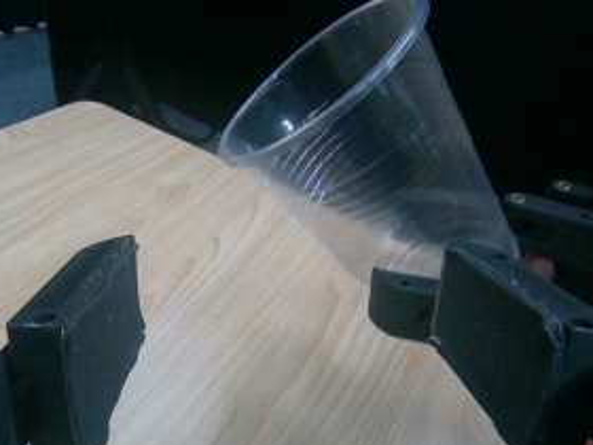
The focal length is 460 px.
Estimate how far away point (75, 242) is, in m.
0.343
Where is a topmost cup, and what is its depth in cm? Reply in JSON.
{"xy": [350, 134], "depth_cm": 11.9}
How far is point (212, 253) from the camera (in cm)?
35.9
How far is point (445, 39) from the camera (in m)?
0.827
